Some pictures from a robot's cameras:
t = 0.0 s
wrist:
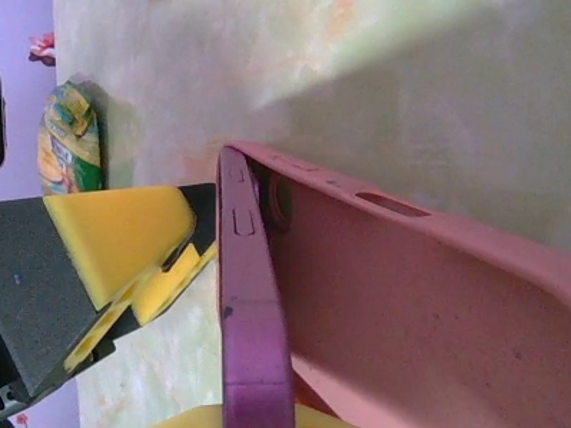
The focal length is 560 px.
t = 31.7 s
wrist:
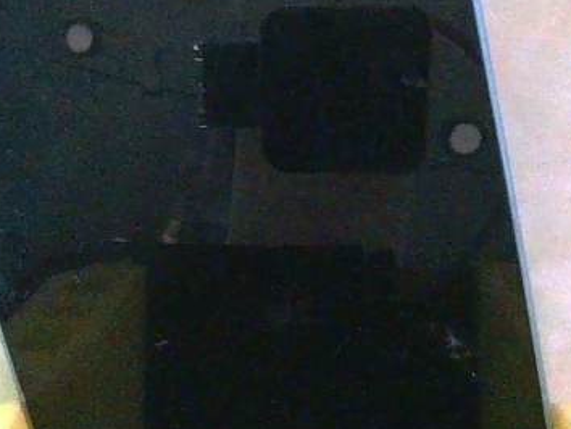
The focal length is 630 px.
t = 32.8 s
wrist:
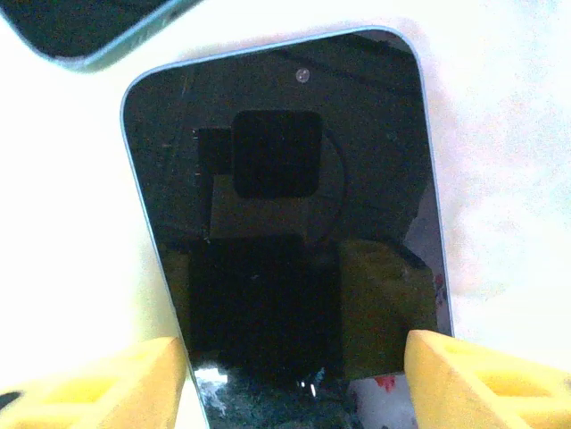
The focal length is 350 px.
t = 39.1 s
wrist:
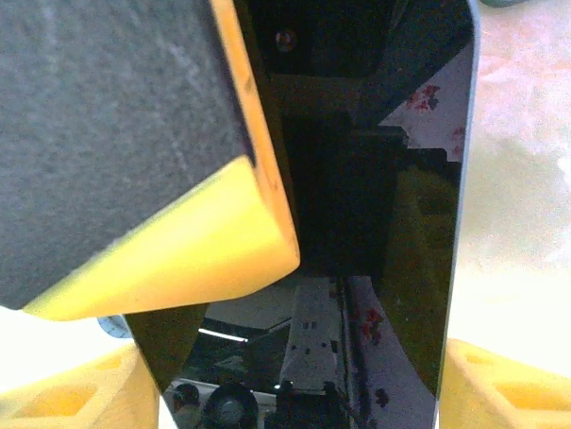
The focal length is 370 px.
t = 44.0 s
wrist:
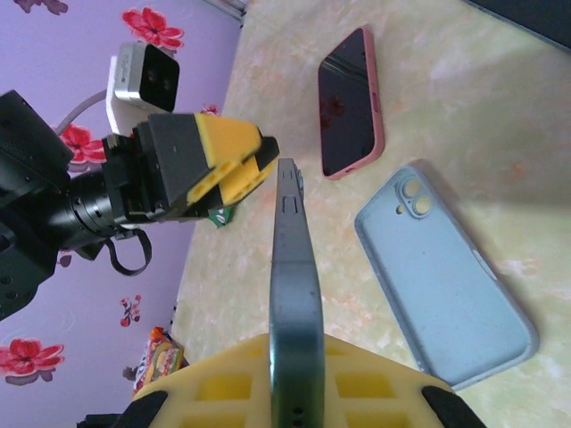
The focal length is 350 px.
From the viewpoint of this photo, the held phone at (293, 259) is 0.069 m away.
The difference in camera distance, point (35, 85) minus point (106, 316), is -0.096 m.
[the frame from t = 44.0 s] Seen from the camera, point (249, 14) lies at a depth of 0.664 m.
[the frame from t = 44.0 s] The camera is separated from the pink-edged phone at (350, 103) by 0.338 m.
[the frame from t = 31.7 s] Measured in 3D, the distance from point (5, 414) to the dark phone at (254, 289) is 0.038 m.
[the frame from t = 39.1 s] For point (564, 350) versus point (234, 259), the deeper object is point (564, 350).
